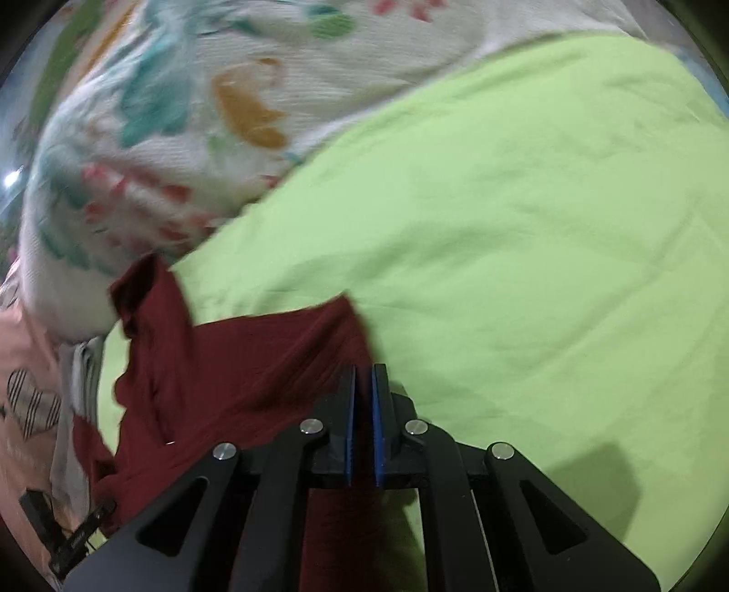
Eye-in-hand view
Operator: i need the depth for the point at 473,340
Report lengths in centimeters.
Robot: 12.8
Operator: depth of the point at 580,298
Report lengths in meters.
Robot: 0.102
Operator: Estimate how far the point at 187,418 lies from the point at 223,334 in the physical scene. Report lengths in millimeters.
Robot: 93
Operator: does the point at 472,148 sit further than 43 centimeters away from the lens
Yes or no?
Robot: no
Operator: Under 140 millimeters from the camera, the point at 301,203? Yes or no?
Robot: no
